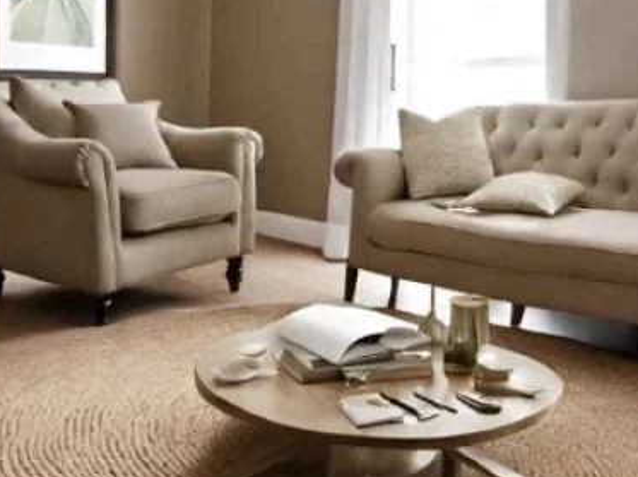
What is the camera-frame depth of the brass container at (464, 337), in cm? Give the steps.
Edge pixels: (472, 294), (463, 372)
Actual size across the view: about 18.1 cm
Apparent size = sqrt((472 - 463)^2 + (372 - 294)^2) = 79 px
Focal length: about 990 px
Depth = focal length * actual size / apparent size = 990 * 18.1 / 79 = 226.8 cm
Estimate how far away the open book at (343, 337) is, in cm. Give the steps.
Edge pixels: (275, 329), (429, 342)
Actual size across the view: about 35.1 cm
Apparent size = sqrt((429 - 275)^2 + (342 - 329)^2) = 155 px
Depth = focal length * actual size / apparent size = 990 * 35.1 / 155 = 224.2 cm
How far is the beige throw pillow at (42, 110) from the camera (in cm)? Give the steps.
Edge pixels: (9, 80), (73, 136)
Actual size across the view: about 34.9 cm
Apparent size = sqrt((73 - 9)^2 + (136 - 80)^2) = 85 px
Depth = focal length * actual size / apparent size = 990 * 34.9 / 85 = 406.5 cm
